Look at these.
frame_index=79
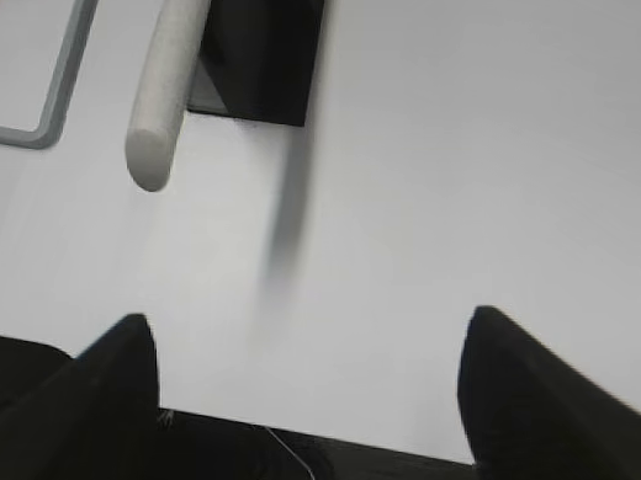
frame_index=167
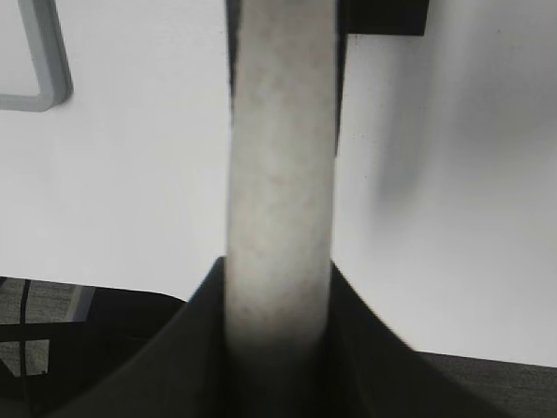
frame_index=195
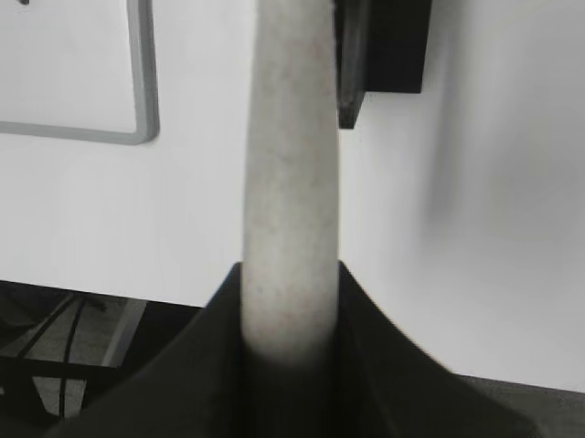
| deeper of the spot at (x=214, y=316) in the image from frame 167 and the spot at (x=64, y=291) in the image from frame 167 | the spot at (x=64, y=291) in the image from frame 167 |
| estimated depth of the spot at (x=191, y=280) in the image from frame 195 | 32.9 centimeters |
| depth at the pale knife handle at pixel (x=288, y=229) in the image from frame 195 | 8.6 centimeters |
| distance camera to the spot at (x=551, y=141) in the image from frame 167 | 20.0 centimeters |
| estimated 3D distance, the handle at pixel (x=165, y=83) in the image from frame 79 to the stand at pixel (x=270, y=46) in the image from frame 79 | 16.3 centimeters |
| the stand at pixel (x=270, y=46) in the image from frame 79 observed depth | 38.8 centimeters |
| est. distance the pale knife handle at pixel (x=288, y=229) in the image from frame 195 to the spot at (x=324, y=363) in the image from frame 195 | 2.8 centimeters |
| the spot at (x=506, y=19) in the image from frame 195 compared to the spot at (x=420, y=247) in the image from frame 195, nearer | the spot at (x=506, y=19) in the image from frame 195 |
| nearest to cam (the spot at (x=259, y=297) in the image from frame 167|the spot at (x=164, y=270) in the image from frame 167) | the spot at (x=259, y=297) in the image from frame 167 |
